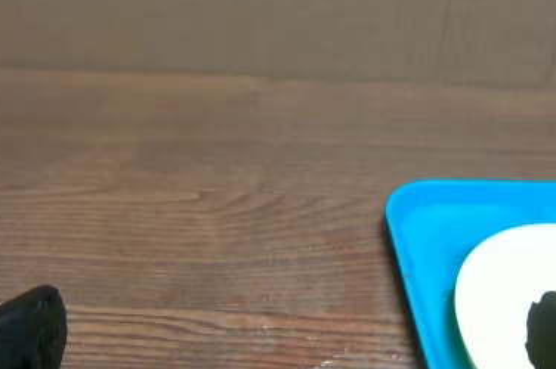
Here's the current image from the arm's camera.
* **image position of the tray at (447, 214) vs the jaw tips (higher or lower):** higher
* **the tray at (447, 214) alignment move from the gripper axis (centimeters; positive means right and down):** (11.7, 14.7)
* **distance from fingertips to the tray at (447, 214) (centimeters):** 31.1
